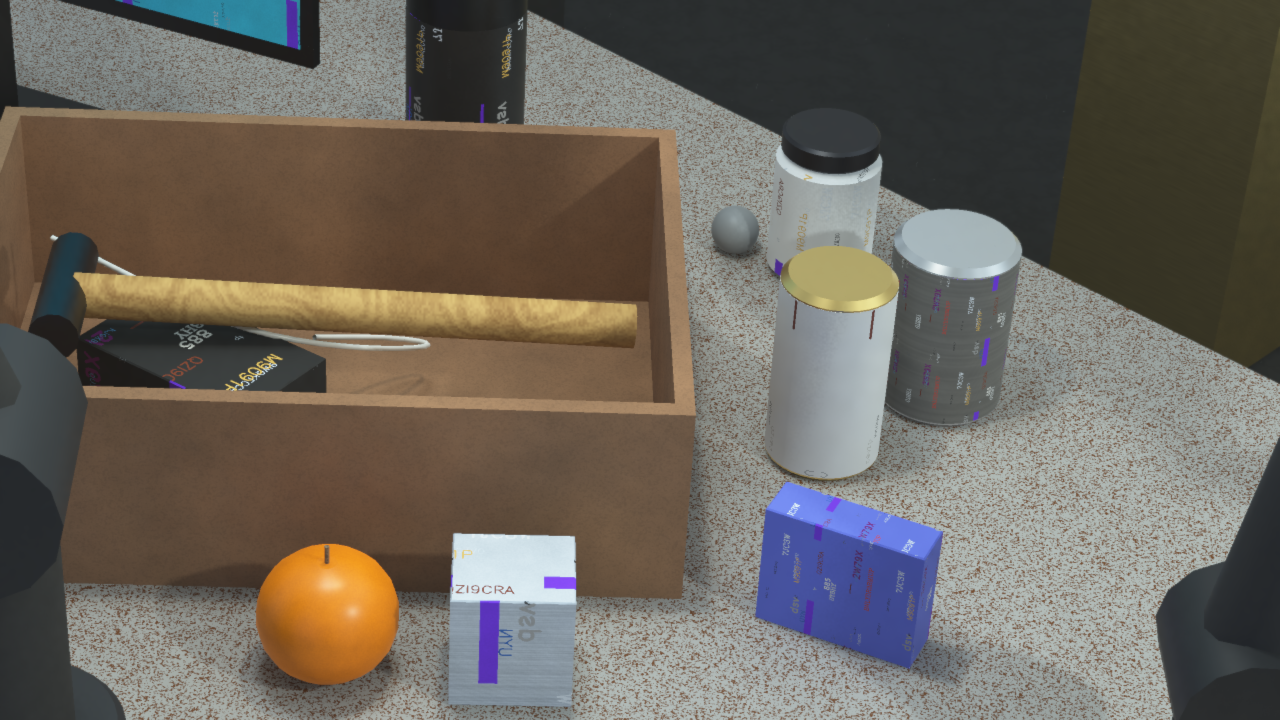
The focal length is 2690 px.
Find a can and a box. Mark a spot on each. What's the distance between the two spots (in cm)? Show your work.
Can: pixel (830, 362), depth ≈ 148.4 cm
Box: pixel (848, 574), depth ≈ 138.6 cm
Gap across the image ≈ 10.9 cm
Depth gap = 148.4 - 138.6 = 9.8 cm
Distance = √(gap across the image² + depth gap²) = √(10.9² + 9.8²) = 14.7 cm
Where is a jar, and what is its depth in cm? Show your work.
Position in the image: (824, 184)
Edges: (773, 188), (877, 198)
Size in pixels = √((877 - 773)² + (198 - 188)²) = 104 px
Actual size ≈ 6.5 cm
Depth = focal length · actual size / size in pixels = 2690 · 6.5 / 104 = 168.1 cm
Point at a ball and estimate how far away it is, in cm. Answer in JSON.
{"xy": [735, 229], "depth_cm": 171.5}
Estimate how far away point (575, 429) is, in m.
1.375
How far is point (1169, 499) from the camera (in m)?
1.537
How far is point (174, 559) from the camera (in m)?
1.416
